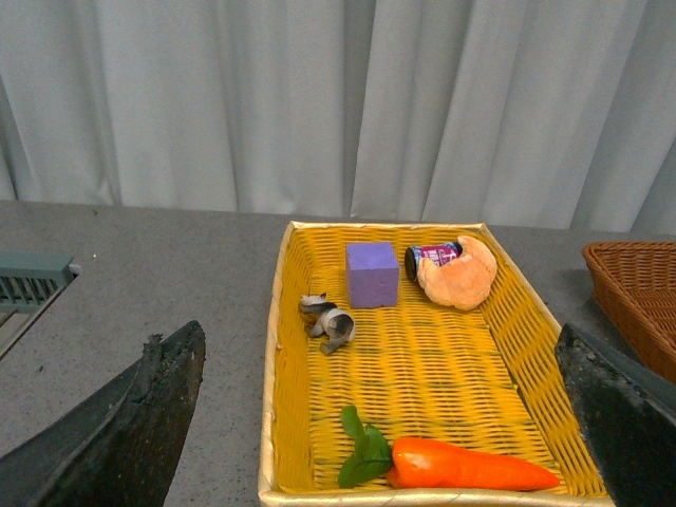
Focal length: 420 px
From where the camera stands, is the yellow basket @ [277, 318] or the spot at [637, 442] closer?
the spot at [637, 442]
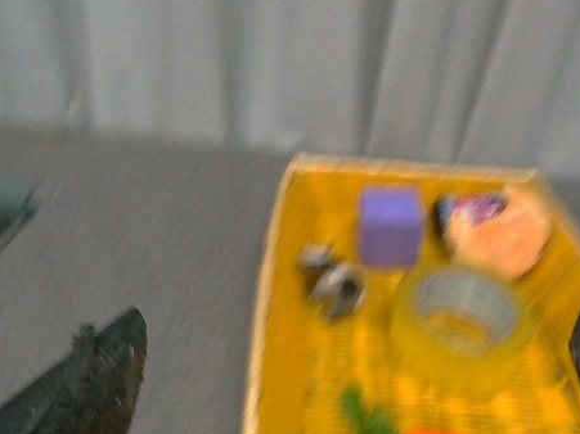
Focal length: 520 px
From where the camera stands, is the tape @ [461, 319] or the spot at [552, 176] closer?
the tape @ [461, 319]
